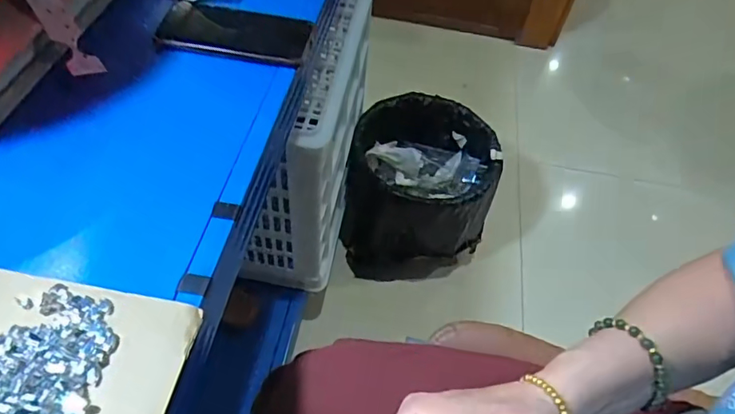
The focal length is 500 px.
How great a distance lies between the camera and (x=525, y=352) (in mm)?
525

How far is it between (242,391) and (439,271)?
0.501 metres

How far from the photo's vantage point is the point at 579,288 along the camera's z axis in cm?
160.0

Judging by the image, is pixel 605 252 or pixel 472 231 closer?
pixel 472 231

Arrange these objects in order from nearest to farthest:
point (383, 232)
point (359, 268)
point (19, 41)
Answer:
point (19, 41) < point (383, 232) < point (359, 268)

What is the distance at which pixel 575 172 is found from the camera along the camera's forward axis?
140.4 centimetres

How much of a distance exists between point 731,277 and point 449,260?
77.5 centimetres

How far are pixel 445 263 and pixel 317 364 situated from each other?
2.181 ft

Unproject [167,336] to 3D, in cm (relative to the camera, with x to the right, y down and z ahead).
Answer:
(-14.0, 9.0, 35.0)

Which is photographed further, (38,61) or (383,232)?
(383,232)

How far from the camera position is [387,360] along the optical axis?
489 millimetres

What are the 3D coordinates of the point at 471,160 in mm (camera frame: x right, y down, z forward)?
(211, -95, 1015)

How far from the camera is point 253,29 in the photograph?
59.4cm

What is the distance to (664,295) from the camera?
34.3 centimetres

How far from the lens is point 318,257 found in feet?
3.100

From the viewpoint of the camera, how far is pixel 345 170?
957 millimetres

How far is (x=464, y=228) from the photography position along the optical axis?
0.984 metres

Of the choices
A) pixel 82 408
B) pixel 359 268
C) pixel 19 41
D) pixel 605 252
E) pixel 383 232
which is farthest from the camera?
pixel 605 252

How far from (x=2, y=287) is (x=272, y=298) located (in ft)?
1.828

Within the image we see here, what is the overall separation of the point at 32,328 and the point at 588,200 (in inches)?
55.71

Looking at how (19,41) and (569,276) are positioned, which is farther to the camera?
(569,276)

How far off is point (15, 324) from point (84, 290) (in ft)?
0.151

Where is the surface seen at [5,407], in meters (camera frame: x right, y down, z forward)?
(-0.219, 0.121, 0.302)
